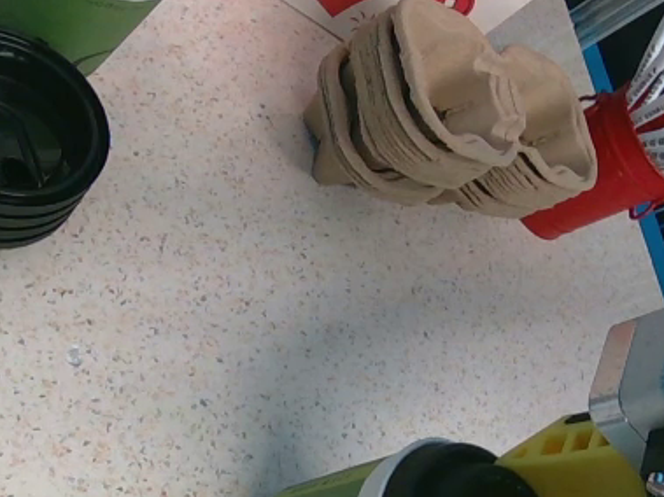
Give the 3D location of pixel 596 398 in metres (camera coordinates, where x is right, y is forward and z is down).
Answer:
(0.069, 0.185, 0.040)

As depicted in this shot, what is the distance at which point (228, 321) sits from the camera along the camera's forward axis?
0.378 m

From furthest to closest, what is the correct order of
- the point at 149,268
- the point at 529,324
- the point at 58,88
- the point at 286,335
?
the point at 529,324
the point at 286,335
the point at 149,268
the point at 58,88

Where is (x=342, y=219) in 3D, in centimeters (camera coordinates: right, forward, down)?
(0.6, 46.9, -1.9)

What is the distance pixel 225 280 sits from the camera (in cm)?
38.6

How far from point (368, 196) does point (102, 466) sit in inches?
10.71

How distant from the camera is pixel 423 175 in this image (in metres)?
0.414

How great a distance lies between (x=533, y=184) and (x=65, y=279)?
1.017ft

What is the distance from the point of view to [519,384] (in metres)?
0.535

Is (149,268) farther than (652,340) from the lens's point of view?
Yes

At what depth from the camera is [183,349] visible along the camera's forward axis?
35.1 centimetres

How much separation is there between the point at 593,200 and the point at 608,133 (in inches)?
2.19

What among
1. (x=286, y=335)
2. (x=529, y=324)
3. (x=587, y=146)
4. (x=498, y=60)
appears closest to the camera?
(x=286, y=335)

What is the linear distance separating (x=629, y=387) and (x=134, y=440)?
0.225m

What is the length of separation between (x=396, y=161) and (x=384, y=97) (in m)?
0.037

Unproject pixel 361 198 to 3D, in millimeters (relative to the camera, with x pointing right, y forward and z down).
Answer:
(20, 491, -35)

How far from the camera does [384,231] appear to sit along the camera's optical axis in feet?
1.621

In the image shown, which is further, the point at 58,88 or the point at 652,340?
the point at 58,88

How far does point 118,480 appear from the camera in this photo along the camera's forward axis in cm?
30.3

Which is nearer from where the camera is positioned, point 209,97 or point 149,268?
point 149,268

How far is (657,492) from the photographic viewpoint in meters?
0.171

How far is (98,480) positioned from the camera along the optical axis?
29.8 centimetres

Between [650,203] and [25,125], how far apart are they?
0.500 m
